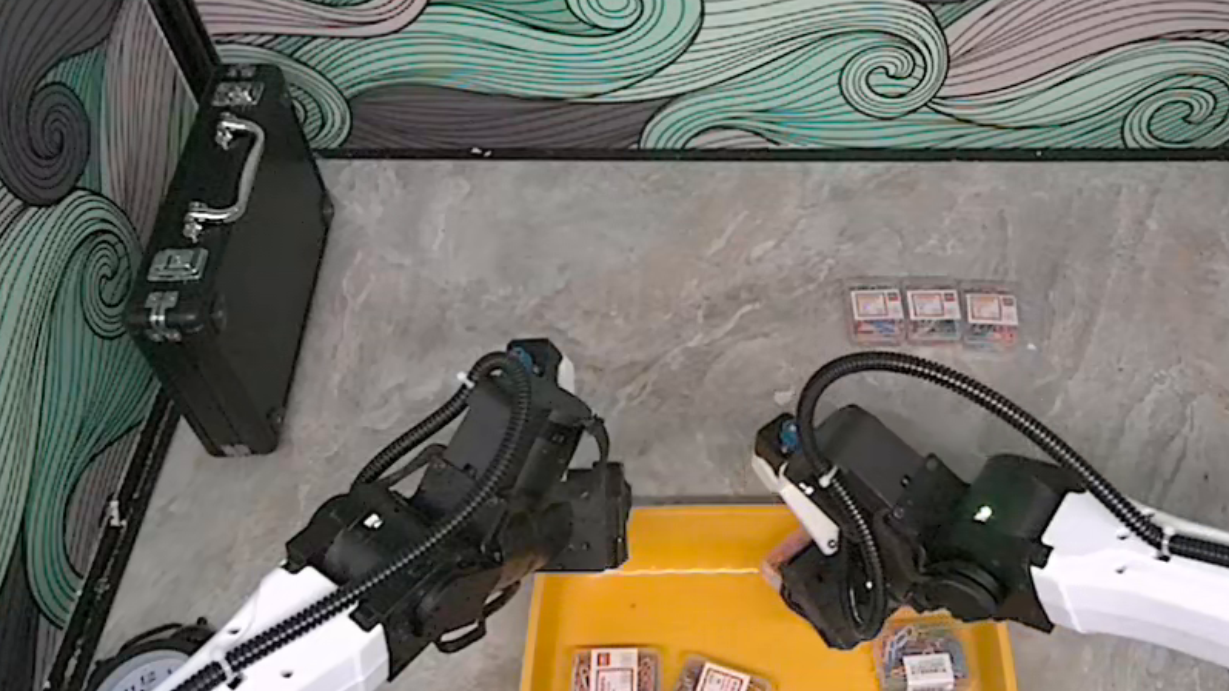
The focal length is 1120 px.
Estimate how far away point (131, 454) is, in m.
1.049
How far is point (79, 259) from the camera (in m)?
0.975
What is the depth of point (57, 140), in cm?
94.7
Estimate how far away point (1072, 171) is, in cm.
123.0
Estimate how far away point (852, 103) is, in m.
1.233
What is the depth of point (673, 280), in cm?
113.2
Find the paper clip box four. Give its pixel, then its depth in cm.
(606, 684), 84.1 cm
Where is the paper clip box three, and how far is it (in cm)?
(934, 314), 107.1 cm
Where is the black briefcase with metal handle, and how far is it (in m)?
(219, 308), 0.864 m
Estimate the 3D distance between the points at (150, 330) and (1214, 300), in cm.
95.6
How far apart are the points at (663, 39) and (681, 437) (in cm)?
42.2
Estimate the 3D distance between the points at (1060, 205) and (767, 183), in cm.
31.4
